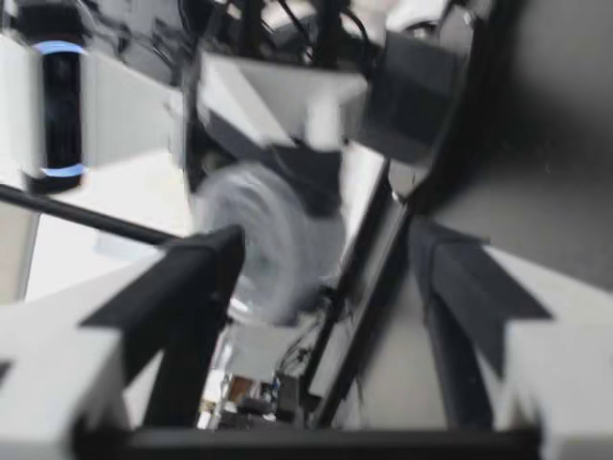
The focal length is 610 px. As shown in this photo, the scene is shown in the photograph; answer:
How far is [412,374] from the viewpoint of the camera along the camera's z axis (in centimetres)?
53.1

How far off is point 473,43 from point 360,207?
1.217 ft

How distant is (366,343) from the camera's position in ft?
2.368

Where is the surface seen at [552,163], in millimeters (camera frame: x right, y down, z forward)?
(161, -49, 394)

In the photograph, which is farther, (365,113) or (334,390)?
(334,390)

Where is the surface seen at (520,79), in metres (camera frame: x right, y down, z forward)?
(0.174, -0.128, 0.488)

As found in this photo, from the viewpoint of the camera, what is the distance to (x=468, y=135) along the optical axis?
572 mm

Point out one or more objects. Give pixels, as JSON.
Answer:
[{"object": "cup", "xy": [263, 245]}]

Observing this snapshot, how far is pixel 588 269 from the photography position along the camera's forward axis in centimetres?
32.1

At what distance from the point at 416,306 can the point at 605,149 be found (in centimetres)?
27.2

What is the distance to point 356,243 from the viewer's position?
859mm

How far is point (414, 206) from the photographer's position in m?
0.643

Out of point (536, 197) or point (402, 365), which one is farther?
point (402, 365)

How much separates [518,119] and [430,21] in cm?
33.9

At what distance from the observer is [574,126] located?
1.246ft

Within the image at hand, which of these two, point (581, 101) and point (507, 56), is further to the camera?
point (507, 56)

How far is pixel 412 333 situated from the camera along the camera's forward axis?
563mm

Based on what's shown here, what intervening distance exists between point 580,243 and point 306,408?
2.015 ft
